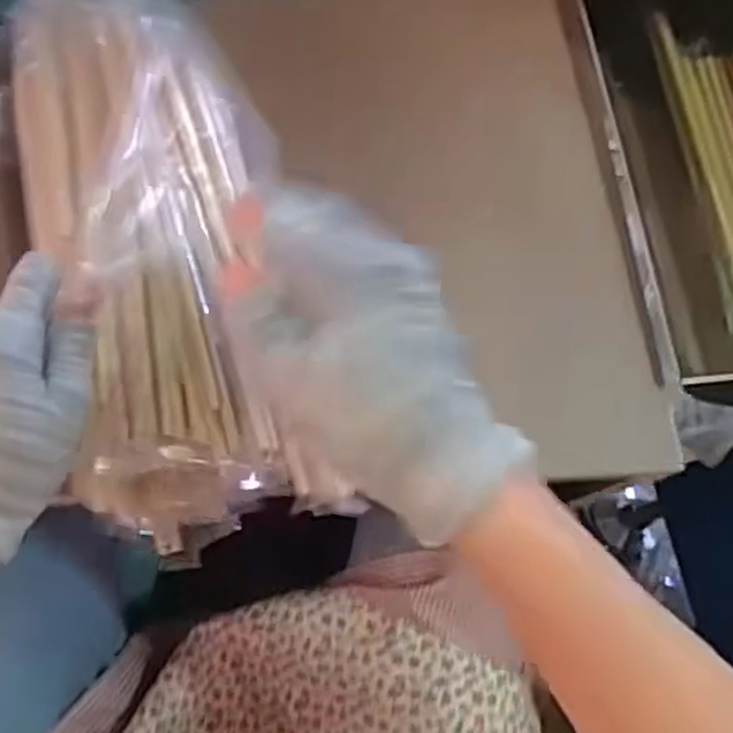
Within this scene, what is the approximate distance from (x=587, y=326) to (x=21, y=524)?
33.5 cm

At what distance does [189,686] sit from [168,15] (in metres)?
0.395

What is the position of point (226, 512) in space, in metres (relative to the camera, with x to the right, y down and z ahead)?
(-0.074, 0.075, 0.415)

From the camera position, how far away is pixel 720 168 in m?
0.624

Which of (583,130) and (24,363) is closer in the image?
(24,363)

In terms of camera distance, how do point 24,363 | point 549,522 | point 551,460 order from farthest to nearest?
point 551,460, point 24,363, point 549,522

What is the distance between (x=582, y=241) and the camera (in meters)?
0.504

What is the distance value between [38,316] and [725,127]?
0.533 meters

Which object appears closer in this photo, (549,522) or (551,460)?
(549,522)

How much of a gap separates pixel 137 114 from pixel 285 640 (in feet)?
1.031

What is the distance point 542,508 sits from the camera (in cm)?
27.8

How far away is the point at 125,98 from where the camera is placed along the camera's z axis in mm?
406

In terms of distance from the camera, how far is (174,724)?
47.7 centimetres

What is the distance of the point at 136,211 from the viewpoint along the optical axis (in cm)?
38.4

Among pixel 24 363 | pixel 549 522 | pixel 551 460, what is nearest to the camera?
pixel 549 522

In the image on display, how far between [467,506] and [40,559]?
350 millimetres

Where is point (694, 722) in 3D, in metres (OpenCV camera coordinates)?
(0.095, 0.104, 0.258)

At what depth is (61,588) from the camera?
0.504m

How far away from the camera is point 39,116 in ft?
1.355

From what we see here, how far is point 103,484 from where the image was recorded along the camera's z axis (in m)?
0.386

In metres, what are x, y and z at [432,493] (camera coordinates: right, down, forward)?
(0.019, 0.039, 0.255)

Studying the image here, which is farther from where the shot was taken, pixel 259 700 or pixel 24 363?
pixel 259 700

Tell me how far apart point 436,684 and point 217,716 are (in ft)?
0.458
